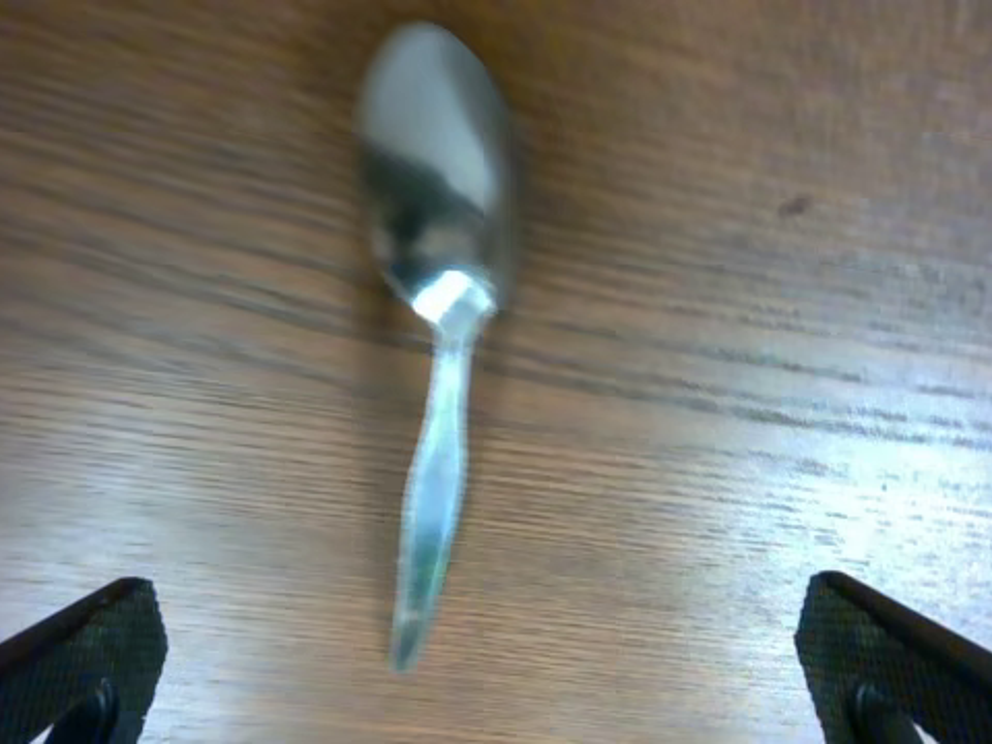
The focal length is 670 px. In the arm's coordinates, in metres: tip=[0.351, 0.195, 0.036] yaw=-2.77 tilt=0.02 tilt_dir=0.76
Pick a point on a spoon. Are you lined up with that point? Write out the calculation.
Spoon: at (435, 131)
Going straight down, the gripper lands at: (485, 449)
Error right in the image ≈ -0.009 m
Error up in the image ≈ 0.060 m
Image right, in the arm's axes = (cos(yaw), sin(yaw)) = (cos(-2.77), sin(-2.77)) = (-0.932, -0.363)
Image up, in the arm's axes = (-sin(yaw), cos(yaw)) = (0.363, -0.932)
Move = error right × image right + error up × image up = -0.009 × (-0.932, -0.363) + 0.060 × (0.363, -0.932) = (0.030, -0.053) m
Goal = tip + move = (0.351, 0.195) + (0.030, -0.053) = (0.381, 0.142) m
Distance to move = √(0.030² + (-0.053)²) = 0.061 m
Lined up (within 0.02 m)? 0.061 ≥ 0.02, so no
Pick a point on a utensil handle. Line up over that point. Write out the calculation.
Utensil handle: at (435, 486)
Going straight down, the gripper lands at: (485, 449)
Error right in the image ≈ -0.010 m
Error up in the image ≈ -0.010 m
Image right, in the arm's axes = (cos(yaw), sin(yaw)) = (cos(-2.77), sin(-2.77)) = (-0.932, -0.363)
Image up, in the arm's axes = (-sin(yaw), cos(yaw)) = (0.363, -0.932)
Move = error right × image right + error up × image up = -0.010 × (-0.932, -0.363) + (-0.010) × (0.363, -0.932) = (0.006, 0.013) m
Goal = tip + move = (0.351, 0.195) + (0.006, 0.013) = (0.357, 0.208) m
Distance to move = √(0.006² + 0.013²) = 0.014 m
Already lined up (within 0.02 m)? 0.014 < 0.02, so yes
